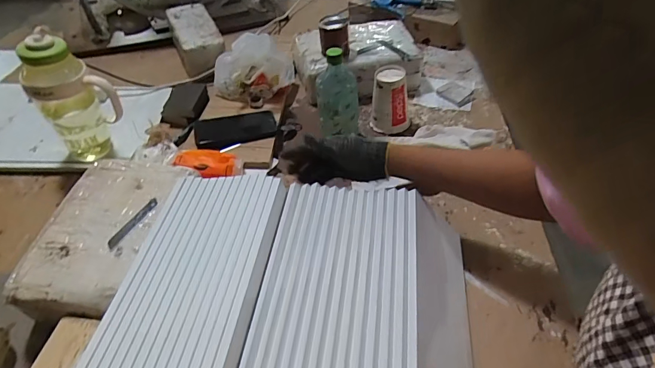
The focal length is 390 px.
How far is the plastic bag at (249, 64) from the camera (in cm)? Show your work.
Endpoints: (214, 68), (294, 68)
True span ≈ 18.6 cm
Apparent span = 294 - 214 = 80 px
Depth = focal length · true span / apparent span = 390 · 18.6 / 80 = 90.7 cm
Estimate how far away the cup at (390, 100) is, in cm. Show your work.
Endpoints: (390, 65), (390, 135)
True span ≈ 14.8 cm
Apparent span = 135 - 65 = 70 px
Depth = focal length · true span / apparent span = 390 · 14.8 / 70 = 82.5 cm
